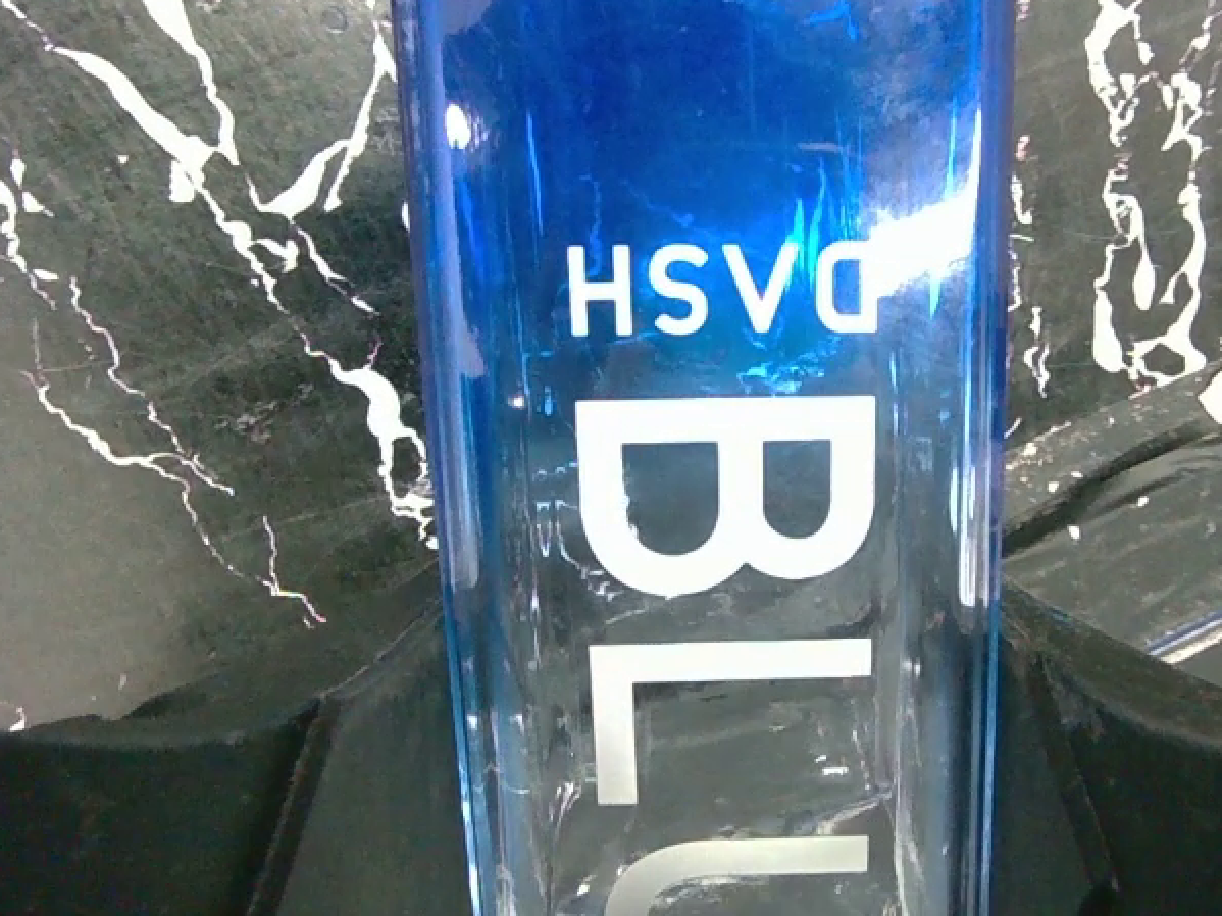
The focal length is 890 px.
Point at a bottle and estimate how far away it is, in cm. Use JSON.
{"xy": [706, 141], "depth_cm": 8.1}
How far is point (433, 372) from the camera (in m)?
0.088
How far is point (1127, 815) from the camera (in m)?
0.065
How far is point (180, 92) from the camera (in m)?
0.172
